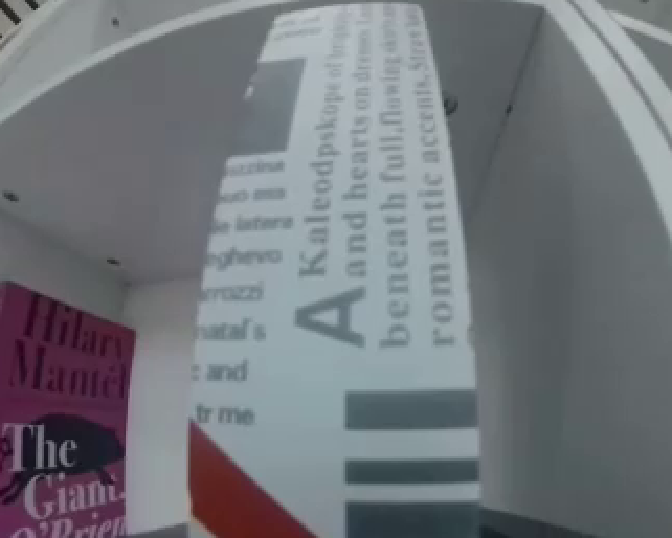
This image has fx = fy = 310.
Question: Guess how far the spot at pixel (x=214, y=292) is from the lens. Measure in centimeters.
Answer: 6.5 centimeters

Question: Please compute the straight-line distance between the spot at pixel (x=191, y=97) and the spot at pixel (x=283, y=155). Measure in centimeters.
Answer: 11.4 centimeters

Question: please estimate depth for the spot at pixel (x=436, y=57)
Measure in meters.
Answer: 0.130 meters

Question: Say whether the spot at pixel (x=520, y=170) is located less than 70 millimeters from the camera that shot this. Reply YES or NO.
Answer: NO

